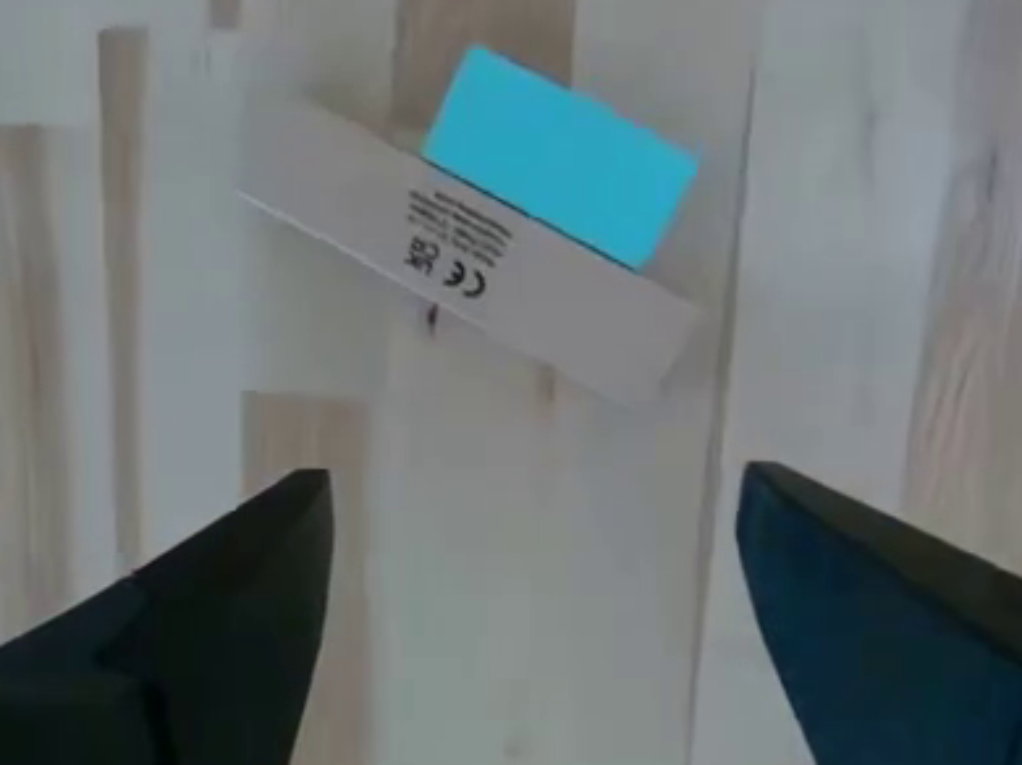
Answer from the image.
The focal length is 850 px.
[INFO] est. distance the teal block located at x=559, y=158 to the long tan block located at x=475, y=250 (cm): 3.0
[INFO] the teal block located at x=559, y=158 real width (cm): 3.0
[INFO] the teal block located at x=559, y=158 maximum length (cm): 6.2
